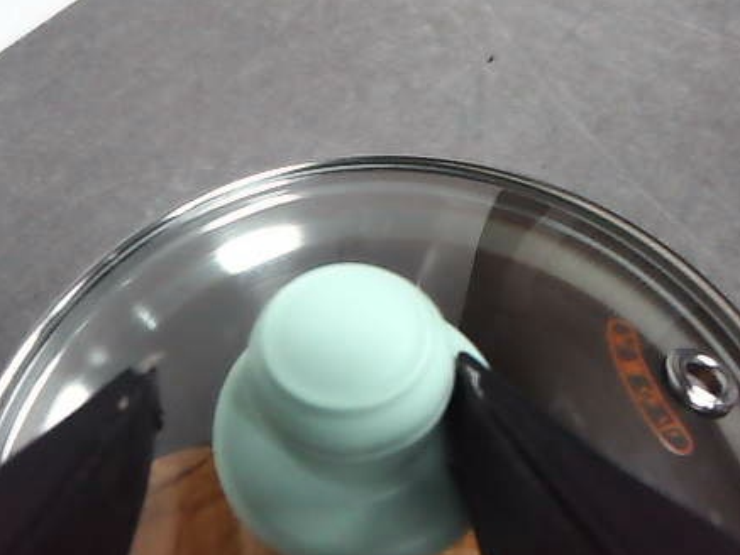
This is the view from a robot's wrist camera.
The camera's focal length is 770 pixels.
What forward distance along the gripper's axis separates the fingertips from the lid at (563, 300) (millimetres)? Estimated 47 mm.
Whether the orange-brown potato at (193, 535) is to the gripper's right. no
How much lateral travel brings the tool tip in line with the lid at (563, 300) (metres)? Should be 0.056 m right.
